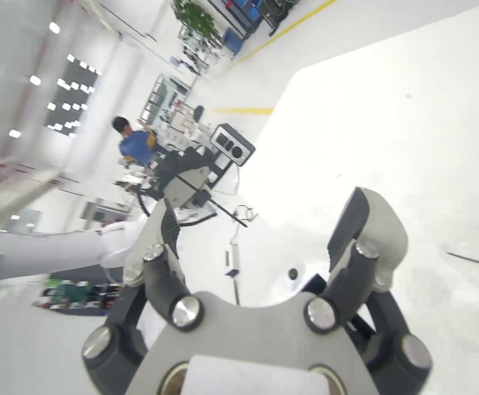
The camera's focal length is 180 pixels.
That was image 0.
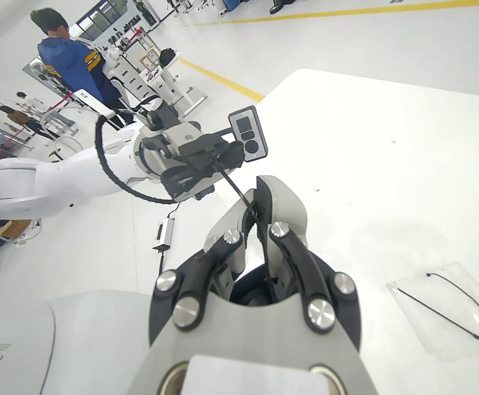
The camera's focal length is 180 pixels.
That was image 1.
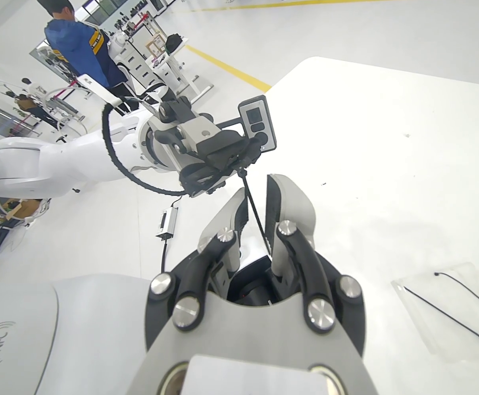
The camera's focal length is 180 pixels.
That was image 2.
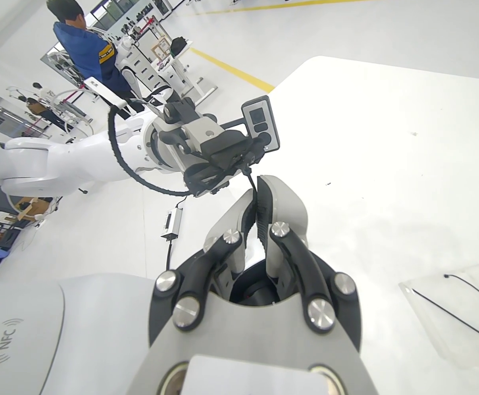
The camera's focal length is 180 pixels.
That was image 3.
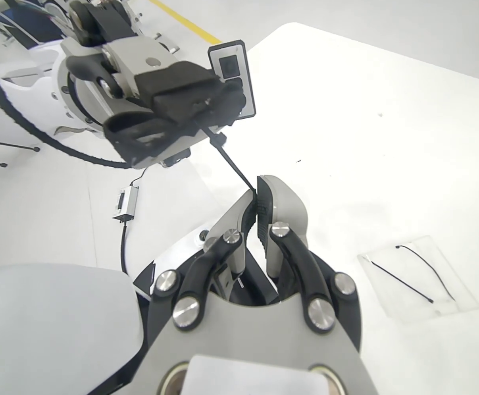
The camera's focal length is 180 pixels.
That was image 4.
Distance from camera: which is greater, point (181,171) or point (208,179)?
point (181,171)
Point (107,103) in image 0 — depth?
6.03 meters
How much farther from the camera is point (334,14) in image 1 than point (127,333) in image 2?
1.71 meters
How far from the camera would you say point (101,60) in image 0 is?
5.78 meters
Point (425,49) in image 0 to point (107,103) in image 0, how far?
7.87 meters
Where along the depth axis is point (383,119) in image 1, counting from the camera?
0.41 meters
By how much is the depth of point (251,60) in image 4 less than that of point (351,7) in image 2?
1.18 meters
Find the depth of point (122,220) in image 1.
2.20 meters
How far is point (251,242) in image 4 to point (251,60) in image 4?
0.62 meters
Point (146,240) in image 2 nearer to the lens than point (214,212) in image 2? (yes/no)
no
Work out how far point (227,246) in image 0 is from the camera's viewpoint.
1.93 meters
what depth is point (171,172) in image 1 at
0.12 meters
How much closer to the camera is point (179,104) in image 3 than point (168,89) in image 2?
2.57 meters
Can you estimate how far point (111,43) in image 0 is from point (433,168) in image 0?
8.46 meters
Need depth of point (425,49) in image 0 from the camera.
0.32 meters
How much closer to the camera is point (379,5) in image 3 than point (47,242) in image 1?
1.44 meters
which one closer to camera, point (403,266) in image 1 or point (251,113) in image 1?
point (251,113) in image 1
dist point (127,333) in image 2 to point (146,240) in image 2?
1.67 meters
